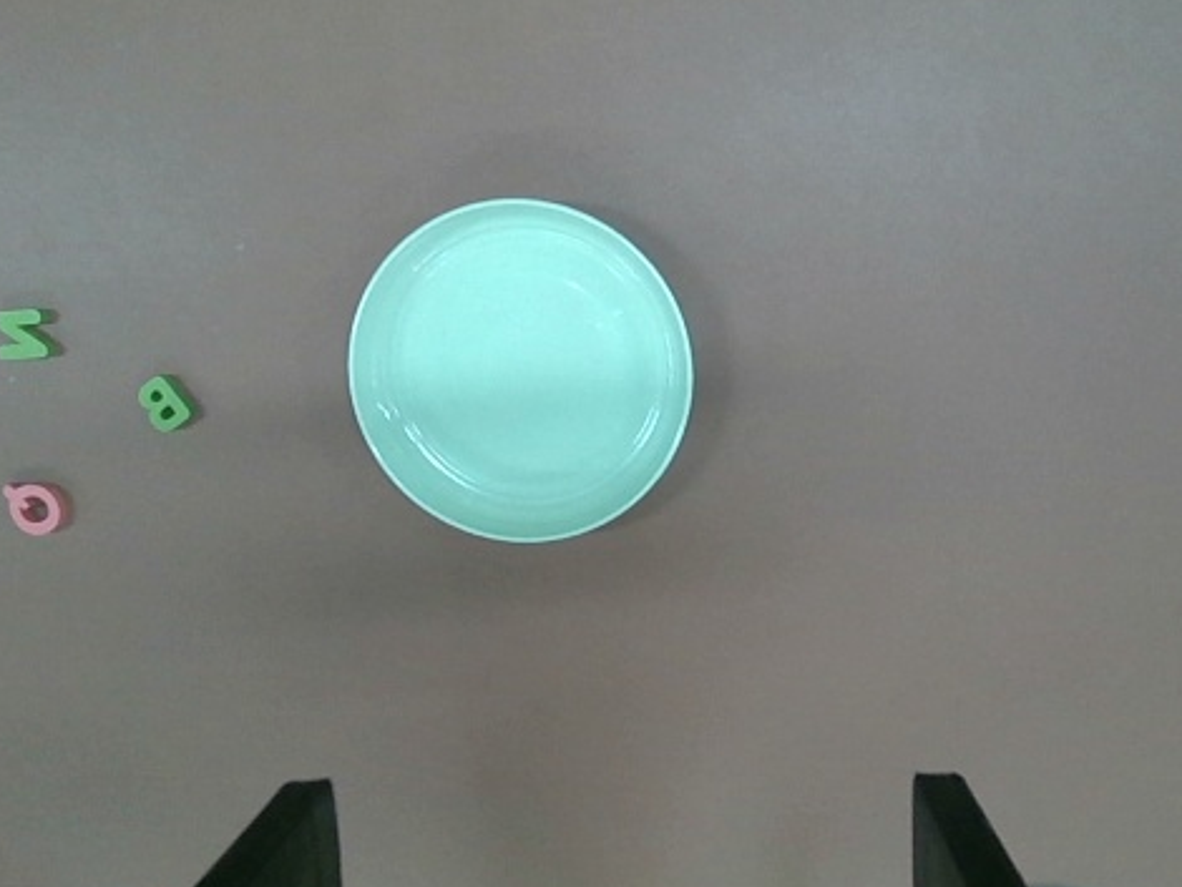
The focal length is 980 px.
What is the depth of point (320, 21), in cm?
54.4
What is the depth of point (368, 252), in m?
0.570
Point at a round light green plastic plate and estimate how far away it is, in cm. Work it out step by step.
Pixel: (519, 345)
Edges: (520, 199), (520, 541)
Size in pixels = 541 - 199 = 342 px
Physical size ≈ 19.8 cm
Distance from the camera = focal length × physical size / size in pixels = 980 × 19.8 / 342 = 56.7 cm
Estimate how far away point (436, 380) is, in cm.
58.0
